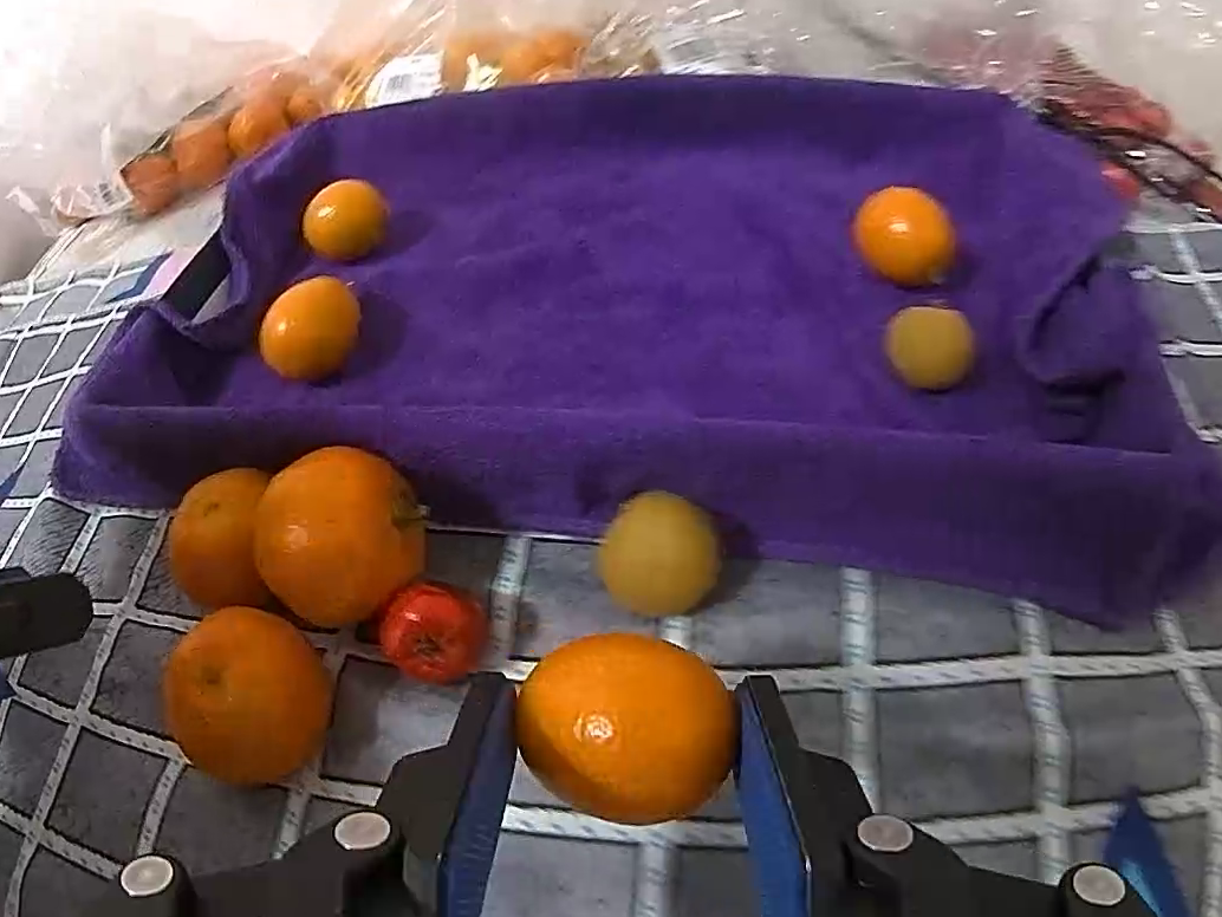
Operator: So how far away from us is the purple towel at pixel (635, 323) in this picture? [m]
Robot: 0.225 metres
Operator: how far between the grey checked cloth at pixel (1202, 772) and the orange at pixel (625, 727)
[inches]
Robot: 5.2 inches
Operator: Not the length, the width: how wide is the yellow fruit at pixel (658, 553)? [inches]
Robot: 1.1 inches
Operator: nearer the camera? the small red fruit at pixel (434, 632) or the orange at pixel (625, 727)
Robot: the orange
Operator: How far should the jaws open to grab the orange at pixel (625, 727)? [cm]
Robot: 3.4 centimetres
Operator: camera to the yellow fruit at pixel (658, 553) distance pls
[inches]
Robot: 6.2 inches
